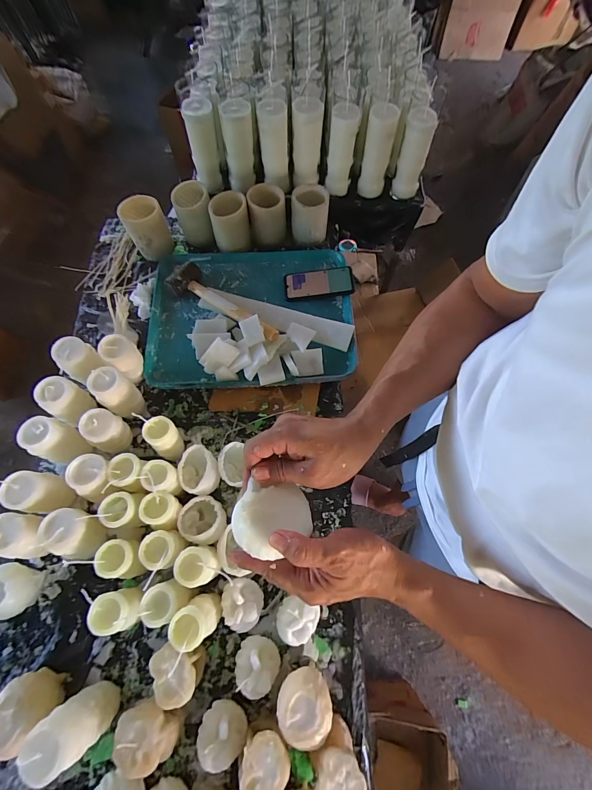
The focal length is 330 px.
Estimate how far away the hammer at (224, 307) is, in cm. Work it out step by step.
Opposite edges: (178, 266), (273, 341)
True size across the line of sight: about 26.7 cm
Size in pixels = sqrt((273 - 178)^2 + (341 - 266)^2) = 121 px
Depth = focal length * true size / size in pixels = 330 * 26.7 / 121 = 72.8 cm
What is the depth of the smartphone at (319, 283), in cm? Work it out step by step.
Opposite edges: (285, 287), (353, 279)
True size across the line of sight: about 15.8 cm
Size in pixels = sqrt((353 - 285)^2 + (287 - 279)^2) = 68 px
Depth = focal length * true size / size in pixels = 330 * 15.8 / 68 = 76.7 cm
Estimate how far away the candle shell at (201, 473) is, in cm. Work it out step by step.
Opposite edges: (198, 444), (198, 495)
True size across the line of sight: about 9.2 cm
Size in pixels = 495 - 444 = 51 px
Depth = focal length * true size / size in pixels = 330 * 9.2 / 51 = 59.5 cm
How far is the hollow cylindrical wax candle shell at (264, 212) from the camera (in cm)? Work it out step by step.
Opposite edges: (264, 183), (271, 249)
True size across the line of sight: about 15.9 cm
Size in pixels = sqrt((271 - 264)^2 + (249 - 183)^2) = 66 px
Depth = focal length * true size / size in pixels = 330 * 15.9 / 66 = 79.5 cm
